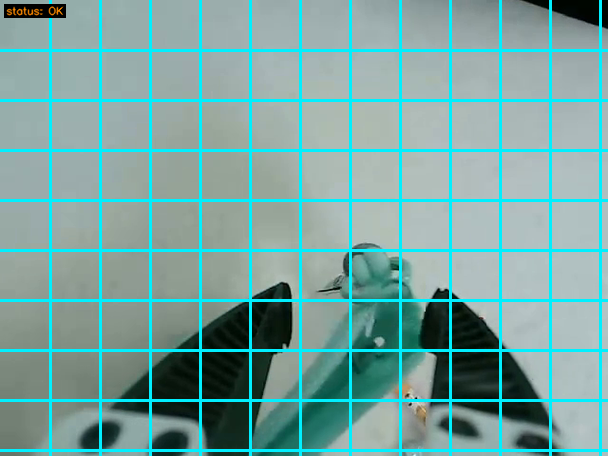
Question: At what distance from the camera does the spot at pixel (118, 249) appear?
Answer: approximately 320 mm

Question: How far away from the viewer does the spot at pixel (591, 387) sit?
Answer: approximately 281 mm

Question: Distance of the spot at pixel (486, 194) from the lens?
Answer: approximately 307 mm

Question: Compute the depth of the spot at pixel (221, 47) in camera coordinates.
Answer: approximately 345 mm

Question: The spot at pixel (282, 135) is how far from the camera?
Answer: approximately 327 mm

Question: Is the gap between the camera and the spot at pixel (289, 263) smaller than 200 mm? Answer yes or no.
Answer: no

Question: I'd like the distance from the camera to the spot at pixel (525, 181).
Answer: approximately 307 mm

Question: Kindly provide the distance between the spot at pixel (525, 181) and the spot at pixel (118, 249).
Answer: approximately 301 mm

